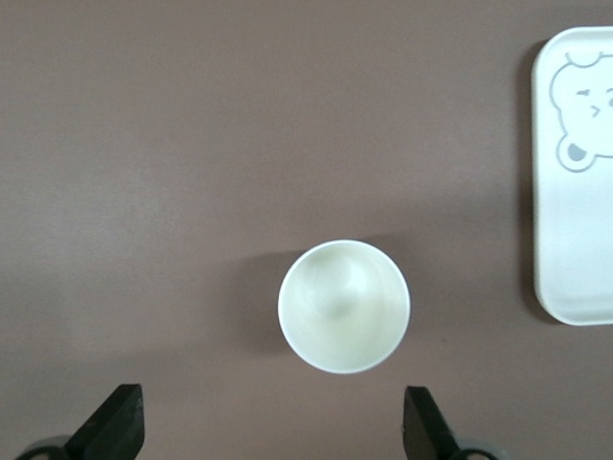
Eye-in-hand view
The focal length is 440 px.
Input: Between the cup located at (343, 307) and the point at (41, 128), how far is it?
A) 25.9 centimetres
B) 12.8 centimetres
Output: A) 25.9 centimetres
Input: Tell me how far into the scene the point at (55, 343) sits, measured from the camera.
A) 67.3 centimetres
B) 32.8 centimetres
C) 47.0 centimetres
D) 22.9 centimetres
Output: B) 32.8 centimetres
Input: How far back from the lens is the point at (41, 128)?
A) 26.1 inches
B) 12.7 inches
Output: B) 12.7 inches
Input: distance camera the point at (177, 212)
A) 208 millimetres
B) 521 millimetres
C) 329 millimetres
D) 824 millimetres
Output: C) 329 millimetres
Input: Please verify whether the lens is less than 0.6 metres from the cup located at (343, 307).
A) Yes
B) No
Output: A) Yes
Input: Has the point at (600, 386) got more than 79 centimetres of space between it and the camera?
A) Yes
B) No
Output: B) No
